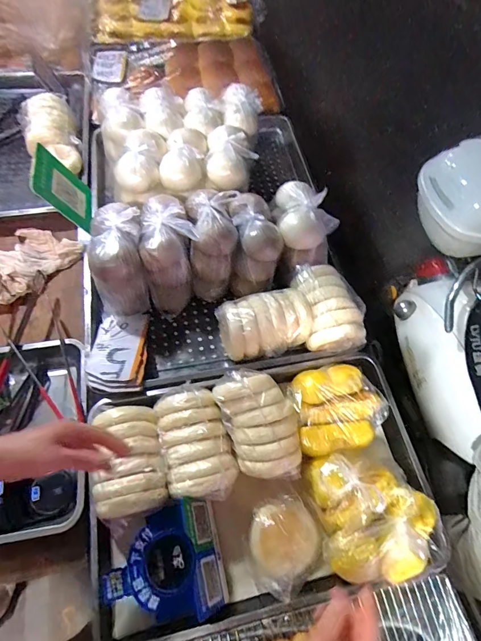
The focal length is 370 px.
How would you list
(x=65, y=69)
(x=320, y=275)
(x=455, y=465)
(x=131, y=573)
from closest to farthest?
(x=131, y=573) < (x=320, y=275) < (x=65, y=69) < (x=455, y=465)

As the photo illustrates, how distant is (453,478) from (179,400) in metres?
0.910

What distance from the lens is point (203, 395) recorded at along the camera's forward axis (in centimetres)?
66.3

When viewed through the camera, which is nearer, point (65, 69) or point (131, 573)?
point (131, 573)

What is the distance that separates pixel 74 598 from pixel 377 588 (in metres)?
1.017

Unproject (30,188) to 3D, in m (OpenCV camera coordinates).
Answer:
(-0.473, -0.297, 0.827)

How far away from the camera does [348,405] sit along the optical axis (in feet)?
2.308

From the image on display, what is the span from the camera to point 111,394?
0.698 metres

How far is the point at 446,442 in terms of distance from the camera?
1098mm

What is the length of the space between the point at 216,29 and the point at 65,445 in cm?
133.3

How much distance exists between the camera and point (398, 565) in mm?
565

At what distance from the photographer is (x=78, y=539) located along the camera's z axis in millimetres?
617

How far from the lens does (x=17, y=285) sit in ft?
2.588

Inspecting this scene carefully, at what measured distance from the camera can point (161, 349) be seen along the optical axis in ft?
2.650

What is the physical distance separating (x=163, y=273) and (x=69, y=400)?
32.9 cm

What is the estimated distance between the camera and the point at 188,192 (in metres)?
0.837

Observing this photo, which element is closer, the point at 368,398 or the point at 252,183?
the point at 368,398

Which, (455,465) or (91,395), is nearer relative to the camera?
(91,395)

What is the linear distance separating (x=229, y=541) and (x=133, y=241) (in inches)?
24.07

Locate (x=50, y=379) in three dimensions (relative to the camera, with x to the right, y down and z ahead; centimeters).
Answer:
(-38.8, 12.1, 75.0)

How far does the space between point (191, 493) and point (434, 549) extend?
388 millimetres

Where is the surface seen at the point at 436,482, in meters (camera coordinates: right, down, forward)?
(0.584, 0.482, 1.093)

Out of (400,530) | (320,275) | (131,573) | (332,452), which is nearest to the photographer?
(131,573)
